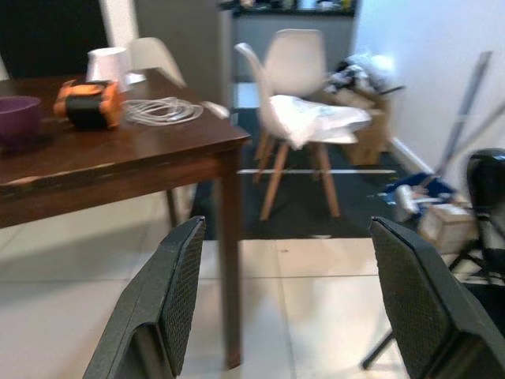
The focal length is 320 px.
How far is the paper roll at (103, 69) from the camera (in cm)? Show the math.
True size ≈ 9.9 cm
Opposite edges: (87, 69), (127, 69)
Apparent size = 127 - 87 = 40 px
Distance from the camera = focal length · true size / apparent size = 320 · 9.9 / 40 = 79.2 cm
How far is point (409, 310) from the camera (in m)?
0.079
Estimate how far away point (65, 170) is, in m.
0.431
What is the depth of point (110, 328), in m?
0.061
